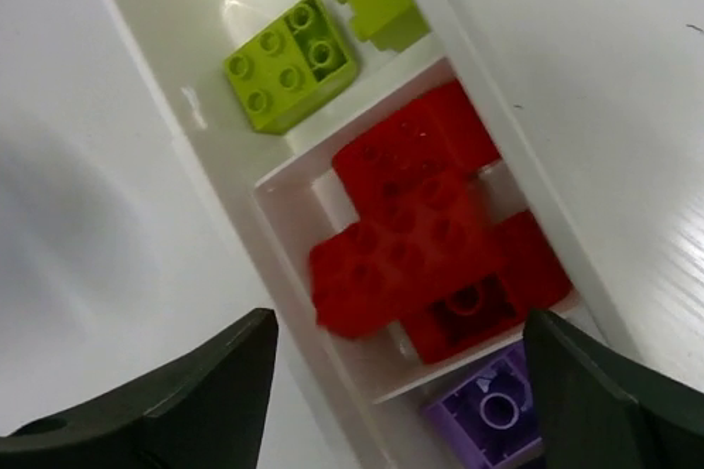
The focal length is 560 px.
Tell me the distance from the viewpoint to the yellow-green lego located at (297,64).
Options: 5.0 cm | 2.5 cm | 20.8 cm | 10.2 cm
20.8 cm
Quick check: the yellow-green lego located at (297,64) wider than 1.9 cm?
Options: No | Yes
Yes
